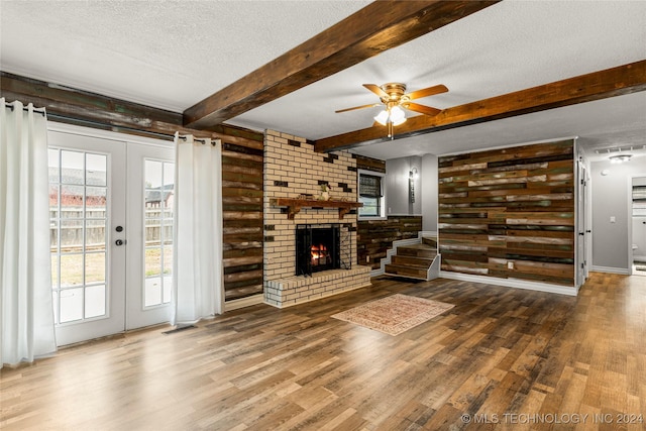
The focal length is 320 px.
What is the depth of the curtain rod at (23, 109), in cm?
293.0
